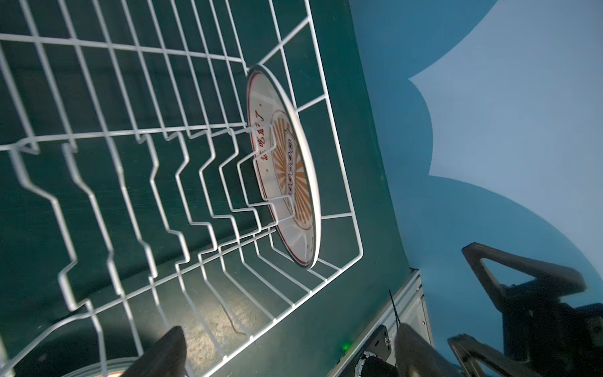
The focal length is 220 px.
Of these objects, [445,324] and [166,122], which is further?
[445,324]

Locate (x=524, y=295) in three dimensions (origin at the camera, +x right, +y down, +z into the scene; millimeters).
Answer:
(193, 87, 199)

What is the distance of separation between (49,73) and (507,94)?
25.82 inches

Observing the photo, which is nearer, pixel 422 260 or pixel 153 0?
pixel 153 0

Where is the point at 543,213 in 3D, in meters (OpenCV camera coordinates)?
(0.463, 0.047, 0.458)

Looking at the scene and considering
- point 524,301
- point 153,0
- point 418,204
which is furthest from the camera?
point 418,204

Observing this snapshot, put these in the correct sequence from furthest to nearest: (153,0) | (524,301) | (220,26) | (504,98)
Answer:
(504,98), (220,26), (153,0), (524,301)

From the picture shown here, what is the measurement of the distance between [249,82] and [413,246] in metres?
0.60

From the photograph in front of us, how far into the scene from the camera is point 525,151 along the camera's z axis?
17.88 inches

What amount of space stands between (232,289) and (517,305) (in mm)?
300

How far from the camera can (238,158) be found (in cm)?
31.0

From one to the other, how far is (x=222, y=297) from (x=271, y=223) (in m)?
0.11

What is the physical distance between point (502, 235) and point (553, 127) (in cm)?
21.0

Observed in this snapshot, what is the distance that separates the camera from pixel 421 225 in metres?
0.61

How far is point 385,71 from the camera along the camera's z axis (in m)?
0.57

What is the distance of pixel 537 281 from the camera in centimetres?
19.6

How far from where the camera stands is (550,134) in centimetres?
42.8

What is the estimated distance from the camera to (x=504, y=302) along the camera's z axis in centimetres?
20.8

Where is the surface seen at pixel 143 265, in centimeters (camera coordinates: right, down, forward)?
(-17.1, 7.8, 22.7)

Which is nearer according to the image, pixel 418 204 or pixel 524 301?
pixel 524 301

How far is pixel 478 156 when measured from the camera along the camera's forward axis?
0.50m

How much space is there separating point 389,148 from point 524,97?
0.25 meters

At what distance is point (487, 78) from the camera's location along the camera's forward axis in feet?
1.52
